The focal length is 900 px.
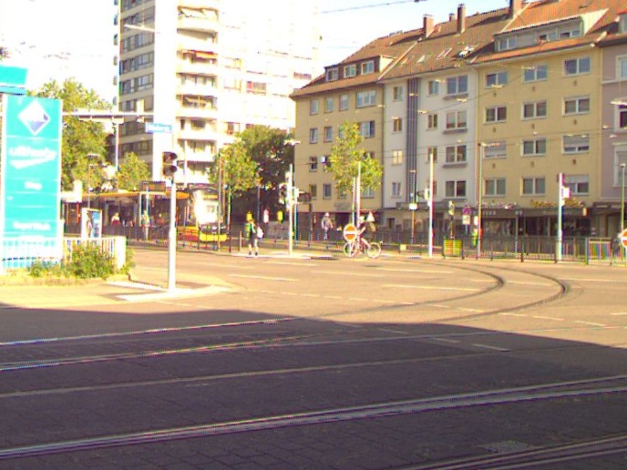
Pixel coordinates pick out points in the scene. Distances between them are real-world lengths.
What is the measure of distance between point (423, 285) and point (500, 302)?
3621mm

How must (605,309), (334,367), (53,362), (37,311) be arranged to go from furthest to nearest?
(605,309) → (37,311) → (334,367) → (53,362)

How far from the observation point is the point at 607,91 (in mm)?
67172

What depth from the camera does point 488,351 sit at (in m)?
9.79

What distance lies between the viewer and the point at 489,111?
245ft

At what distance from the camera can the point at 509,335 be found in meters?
11.2

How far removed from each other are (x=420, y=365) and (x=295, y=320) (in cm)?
351

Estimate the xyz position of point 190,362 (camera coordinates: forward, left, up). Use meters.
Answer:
(8.27, 1.15, -1.14)

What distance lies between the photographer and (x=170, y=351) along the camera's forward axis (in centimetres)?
896

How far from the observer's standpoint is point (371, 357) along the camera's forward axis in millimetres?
9092

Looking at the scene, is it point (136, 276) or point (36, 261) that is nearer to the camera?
point (36, 261)

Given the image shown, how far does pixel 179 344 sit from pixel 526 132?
65.9m

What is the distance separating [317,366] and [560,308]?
7.41 metres

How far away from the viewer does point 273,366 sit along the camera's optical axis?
8.33 meters

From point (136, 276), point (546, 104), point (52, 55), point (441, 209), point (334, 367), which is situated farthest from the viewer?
point (441, 209)

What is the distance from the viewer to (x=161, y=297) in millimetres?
15992

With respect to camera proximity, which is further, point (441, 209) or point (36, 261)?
point (441, 209)

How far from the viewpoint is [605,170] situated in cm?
6734

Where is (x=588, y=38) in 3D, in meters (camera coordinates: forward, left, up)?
(67.55, -18.89, 13.40)

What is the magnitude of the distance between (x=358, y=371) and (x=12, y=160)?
13.0 meters

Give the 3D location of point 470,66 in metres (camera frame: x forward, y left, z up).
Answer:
(75.95, -12.35, 13.16)

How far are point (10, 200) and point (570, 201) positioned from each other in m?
54.7

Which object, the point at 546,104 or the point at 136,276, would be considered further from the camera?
the point at 546,104
